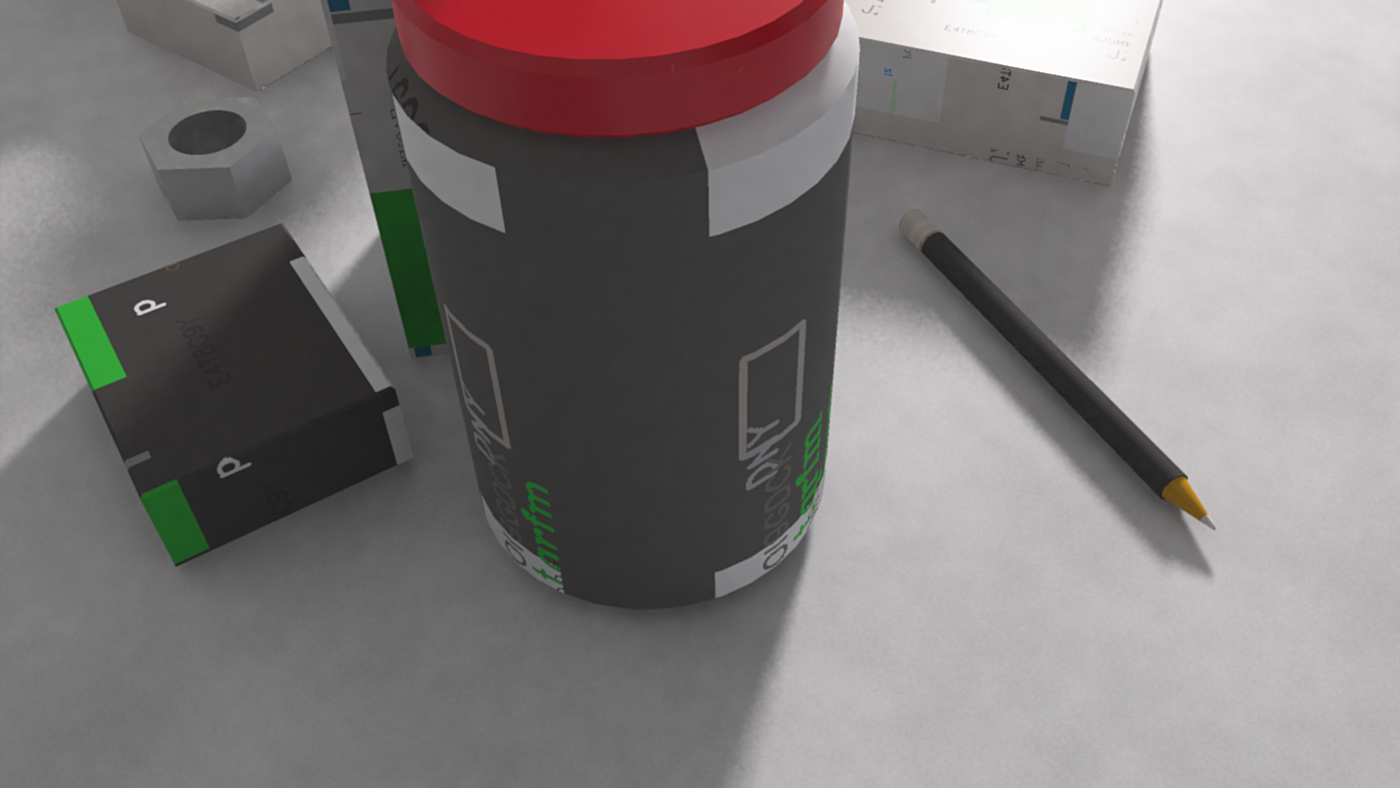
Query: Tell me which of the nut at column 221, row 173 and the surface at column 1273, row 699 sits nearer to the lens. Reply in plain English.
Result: The surface at column 1273, row 699, by the look of it.
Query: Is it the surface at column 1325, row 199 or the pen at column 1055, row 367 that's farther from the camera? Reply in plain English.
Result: I'd go with the surface at column 1325, row 199.
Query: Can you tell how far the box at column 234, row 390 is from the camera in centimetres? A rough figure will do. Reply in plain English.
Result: I'd say 33 cm.
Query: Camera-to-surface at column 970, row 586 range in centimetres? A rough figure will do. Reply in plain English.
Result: Estimated at 32 cm.
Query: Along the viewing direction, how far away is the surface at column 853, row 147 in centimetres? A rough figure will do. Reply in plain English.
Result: Roughly 44 cm from the viewpoint.
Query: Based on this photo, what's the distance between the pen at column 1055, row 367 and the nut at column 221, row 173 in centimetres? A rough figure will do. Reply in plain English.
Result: Straight line: 26 cm.
